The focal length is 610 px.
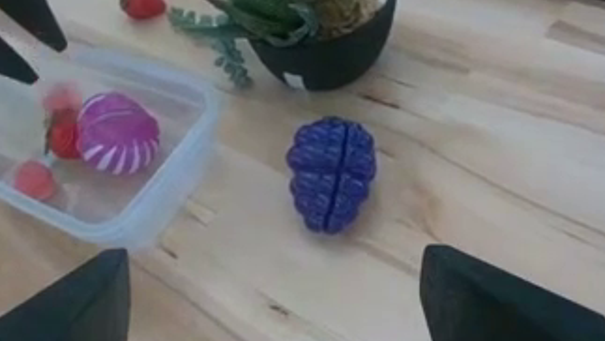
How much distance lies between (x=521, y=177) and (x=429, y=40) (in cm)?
12.9

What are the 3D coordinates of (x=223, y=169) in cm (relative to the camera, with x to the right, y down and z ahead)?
(-5.2, -0.1, 38.9)

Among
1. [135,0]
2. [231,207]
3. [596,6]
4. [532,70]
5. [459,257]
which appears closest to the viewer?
[459,257]

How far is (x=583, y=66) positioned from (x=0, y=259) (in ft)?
1.263

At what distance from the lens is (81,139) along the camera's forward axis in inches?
14.34

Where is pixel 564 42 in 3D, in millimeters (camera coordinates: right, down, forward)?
(166, -83, 414)

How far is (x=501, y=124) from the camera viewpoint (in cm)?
37.9

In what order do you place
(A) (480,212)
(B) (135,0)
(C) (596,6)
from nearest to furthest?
(A) (480,212) → (C) (596,6) → (B) (135,0)

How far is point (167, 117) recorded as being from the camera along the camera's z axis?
0.416 metres

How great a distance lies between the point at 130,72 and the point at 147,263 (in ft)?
0.411

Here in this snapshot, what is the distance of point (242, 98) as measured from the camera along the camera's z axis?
428 millimetres

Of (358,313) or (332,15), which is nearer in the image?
(358,313)

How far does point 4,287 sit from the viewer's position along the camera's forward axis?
353 mm

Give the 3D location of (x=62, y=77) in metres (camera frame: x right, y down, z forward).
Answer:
(-0.196, -0.076, 0.475)

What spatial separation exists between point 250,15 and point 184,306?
6.58 inches

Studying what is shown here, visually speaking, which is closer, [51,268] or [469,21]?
[51,268]

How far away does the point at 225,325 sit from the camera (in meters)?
0.320

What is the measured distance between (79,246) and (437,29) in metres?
0.285

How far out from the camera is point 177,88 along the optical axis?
37.4 cm

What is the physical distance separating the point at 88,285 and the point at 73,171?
1.140ft

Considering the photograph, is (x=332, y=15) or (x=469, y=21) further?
(x=469, y=21)

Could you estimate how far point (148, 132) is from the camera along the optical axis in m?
0.383

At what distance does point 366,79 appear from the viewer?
0.420 metres
